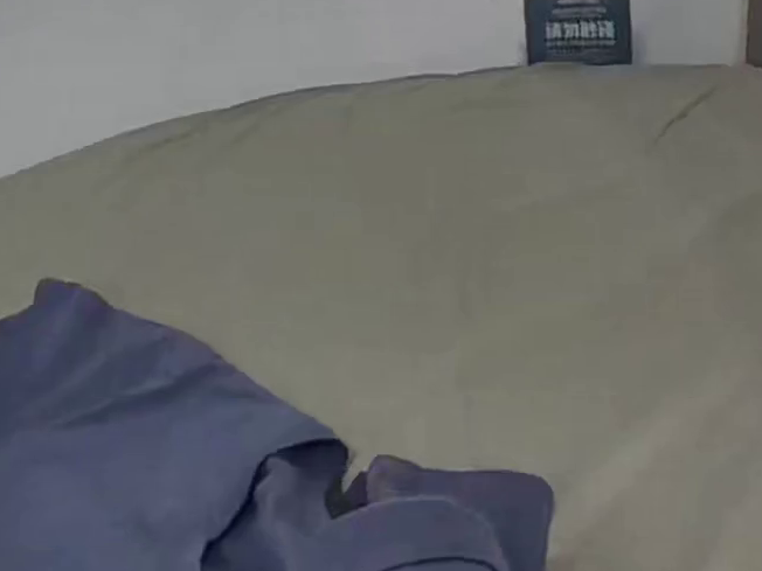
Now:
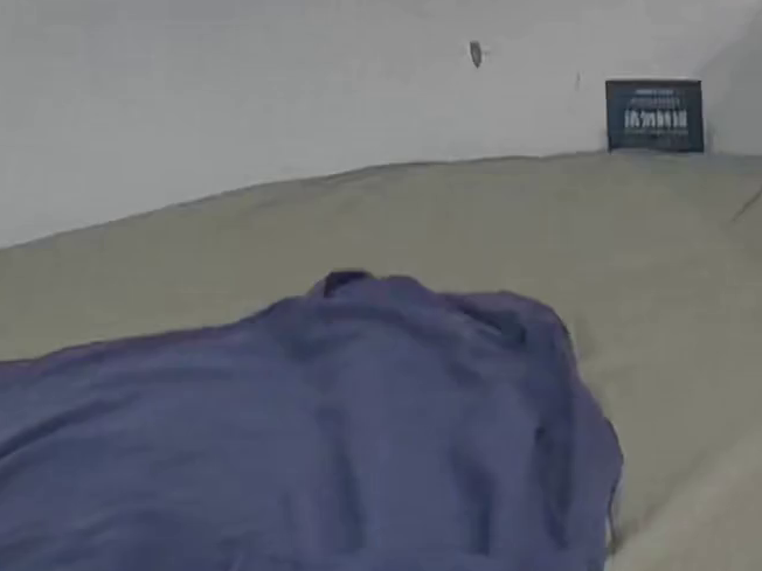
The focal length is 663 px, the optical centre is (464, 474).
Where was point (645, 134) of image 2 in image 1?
[568, 47]
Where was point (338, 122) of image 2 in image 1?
[238, 50]
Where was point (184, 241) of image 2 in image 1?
[72, 197]
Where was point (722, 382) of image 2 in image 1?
[633, 344]
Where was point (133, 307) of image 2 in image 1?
[12, 283]
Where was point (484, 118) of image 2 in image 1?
[395, 36]
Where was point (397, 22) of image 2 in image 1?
out of view
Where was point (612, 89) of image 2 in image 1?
out of view
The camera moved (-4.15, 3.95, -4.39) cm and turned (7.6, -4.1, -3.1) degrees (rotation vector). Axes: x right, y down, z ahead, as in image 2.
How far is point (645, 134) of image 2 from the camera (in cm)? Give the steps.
Same point in image 1: (568, 47)
Lens distortion: too large to triangulate
Depth by eye ≈ 104.8 cm
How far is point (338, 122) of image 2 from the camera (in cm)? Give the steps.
Same point in image 1: (238, 50)
Lens distortion: too large to triangulate
Depth by eye ≈ 103.7 cm
